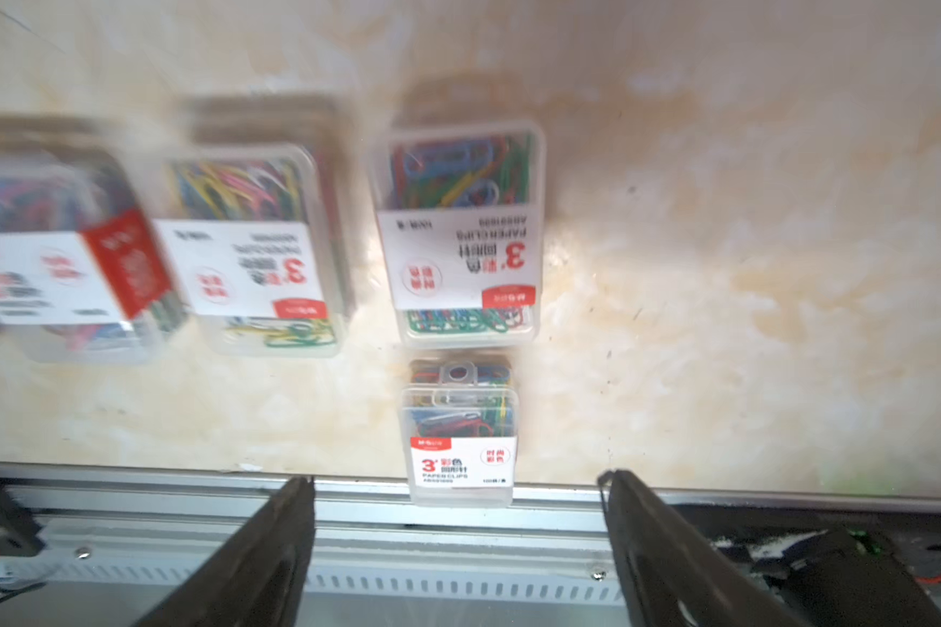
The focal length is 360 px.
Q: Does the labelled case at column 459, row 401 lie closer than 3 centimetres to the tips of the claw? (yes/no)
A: no
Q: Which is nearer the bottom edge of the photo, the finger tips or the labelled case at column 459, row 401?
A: the finger tips
